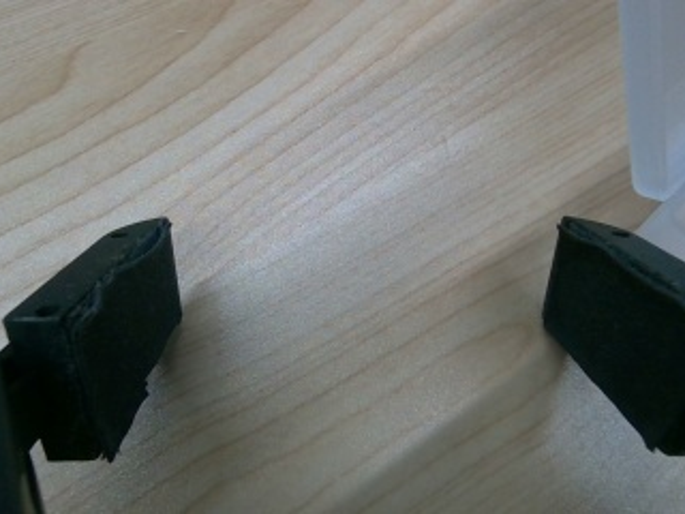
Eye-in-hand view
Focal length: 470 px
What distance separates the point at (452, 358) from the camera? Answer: approx. 9.7 centimeters
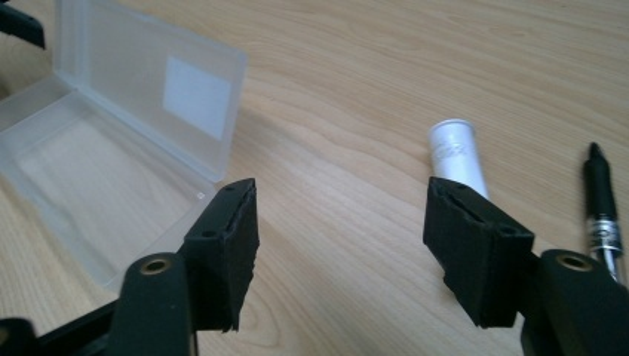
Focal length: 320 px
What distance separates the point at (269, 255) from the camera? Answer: approx. 17.1 centimeters
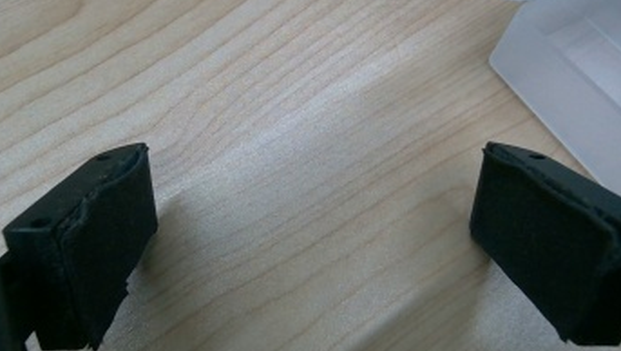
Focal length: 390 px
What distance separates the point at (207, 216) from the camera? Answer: approx. 9.9 centimeters
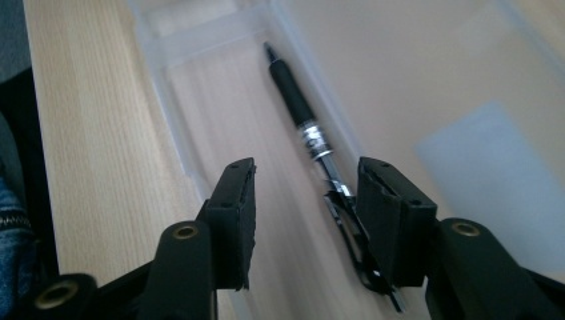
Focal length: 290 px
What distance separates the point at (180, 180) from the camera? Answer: approx. 14.5 centimeters
